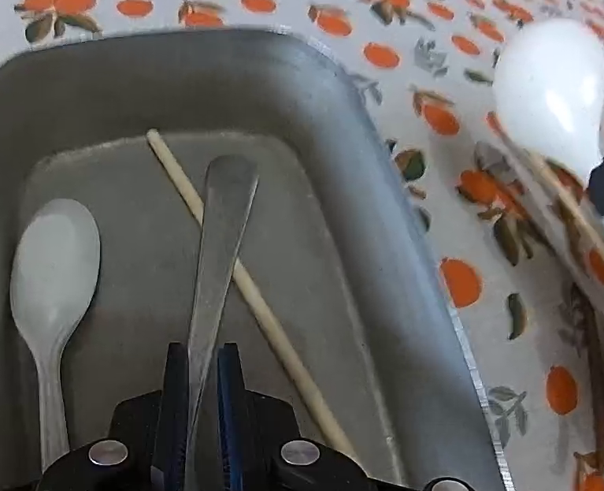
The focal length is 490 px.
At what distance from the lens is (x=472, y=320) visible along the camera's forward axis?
0.607 ft

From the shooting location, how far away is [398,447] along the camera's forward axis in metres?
0.15

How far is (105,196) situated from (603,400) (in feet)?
0.76

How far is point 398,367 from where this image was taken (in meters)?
0.15

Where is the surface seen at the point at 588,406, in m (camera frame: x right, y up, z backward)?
(0.131, -0.069, -0.180)

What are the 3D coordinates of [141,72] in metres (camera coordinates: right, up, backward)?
(-0.055, 0.062, -0.157)

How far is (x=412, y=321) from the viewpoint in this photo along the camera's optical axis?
0.14 m

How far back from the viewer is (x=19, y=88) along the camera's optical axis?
0.437ft

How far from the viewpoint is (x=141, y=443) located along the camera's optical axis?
0.08m

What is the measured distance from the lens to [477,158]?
0.23 m

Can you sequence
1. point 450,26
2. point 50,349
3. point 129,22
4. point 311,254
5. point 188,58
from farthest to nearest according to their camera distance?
1. point 450,26
2. point 129,22
3. point 311,254
4. point 188,58
5. point 50,349

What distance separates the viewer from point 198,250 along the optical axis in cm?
16.8

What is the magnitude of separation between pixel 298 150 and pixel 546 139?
10.0 cm

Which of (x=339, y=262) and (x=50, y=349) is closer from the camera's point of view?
(x=50, y=349)

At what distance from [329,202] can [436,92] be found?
0.11 m

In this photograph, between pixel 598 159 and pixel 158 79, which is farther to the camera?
pixel 158 79

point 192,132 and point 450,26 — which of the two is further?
point 450,26

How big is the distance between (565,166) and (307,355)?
0.362 feet

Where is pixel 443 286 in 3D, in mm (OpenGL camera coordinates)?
(38, -11, -124)

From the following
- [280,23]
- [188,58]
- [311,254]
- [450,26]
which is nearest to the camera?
[188,58]

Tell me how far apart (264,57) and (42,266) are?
107mm

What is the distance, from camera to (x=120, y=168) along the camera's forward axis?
0.18 m

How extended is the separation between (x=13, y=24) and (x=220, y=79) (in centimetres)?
14.4
